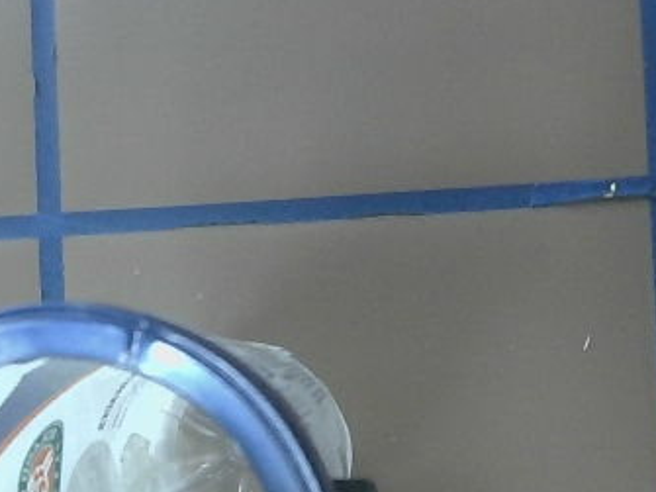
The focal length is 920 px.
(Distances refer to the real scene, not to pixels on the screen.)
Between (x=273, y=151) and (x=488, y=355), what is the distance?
0.385 feet

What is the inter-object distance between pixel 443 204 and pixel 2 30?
19.4 centimetres

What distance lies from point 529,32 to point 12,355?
285 mm

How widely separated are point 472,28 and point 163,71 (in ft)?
0.411

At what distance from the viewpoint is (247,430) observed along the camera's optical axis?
0.139 meters

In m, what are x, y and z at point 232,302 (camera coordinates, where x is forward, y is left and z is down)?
(0.364, 0.038, 0.023)

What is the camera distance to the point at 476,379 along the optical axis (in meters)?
0.361

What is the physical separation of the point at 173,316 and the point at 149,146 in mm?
70

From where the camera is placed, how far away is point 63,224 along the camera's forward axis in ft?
1.206

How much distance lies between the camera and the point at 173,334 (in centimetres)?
14.4

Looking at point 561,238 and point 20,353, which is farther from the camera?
point 561,238

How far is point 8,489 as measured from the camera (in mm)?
162

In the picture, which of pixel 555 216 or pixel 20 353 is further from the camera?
pixel 555 216

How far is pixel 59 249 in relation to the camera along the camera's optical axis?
1.202ft

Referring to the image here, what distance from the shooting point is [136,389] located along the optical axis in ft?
0.544

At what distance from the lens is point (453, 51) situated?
37.7 cm

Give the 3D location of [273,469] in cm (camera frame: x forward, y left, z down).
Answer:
(13.8, 0.8, 3.4)

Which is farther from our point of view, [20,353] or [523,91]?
[523,91]

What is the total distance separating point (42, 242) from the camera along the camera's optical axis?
367mm

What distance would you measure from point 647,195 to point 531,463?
0.114 m

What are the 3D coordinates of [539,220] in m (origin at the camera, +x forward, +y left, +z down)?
(0.369, -0.082, -0.010)
